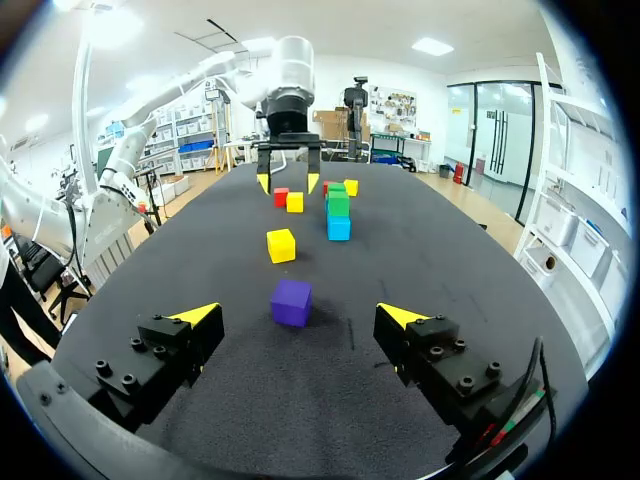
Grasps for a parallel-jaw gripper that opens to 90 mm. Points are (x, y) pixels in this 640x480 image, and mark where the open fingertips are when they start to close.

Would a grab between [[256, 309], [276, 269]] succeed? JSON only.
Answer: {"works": false, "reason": "misses"}

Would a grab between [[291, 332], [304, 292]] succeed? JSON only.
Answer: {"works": true}

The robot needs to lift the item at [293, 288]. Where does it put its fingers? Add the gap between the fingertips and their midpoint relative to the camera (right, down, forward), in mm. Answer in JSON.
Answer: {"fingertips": [[267, 304], [320, 314]], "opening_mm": 52, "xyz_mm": [-12, 72, 188]}

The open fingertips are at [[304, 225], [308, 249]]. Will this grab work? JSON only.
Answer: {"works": false, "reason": "misses"}

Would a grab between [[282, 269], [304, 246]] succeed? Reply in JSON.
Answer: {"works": false, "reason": "slips"}

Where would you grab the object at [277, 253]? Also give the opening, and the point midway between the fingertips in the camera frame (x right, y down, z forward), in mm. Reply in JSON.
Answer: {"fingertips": [[261, 253], [300, 248]], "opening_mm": 52, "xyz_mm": [-31, 25, 273]}

